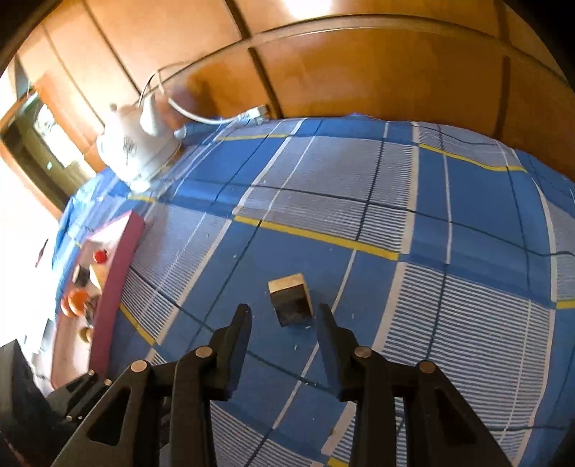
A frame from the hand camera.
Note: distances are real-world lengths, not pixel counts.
Pixel (x=330, y=200) lies at a distance from pixel (x=300, y=121) of about 19 centimeters.
Pixel (x=463, y=238) lies at a distance from pixel (x=334, y=114) of about 28 centimeters.
Pixel (x=218, y=226) lies at a distance from pixel (x=321, y=271) of about 13 centimeters.
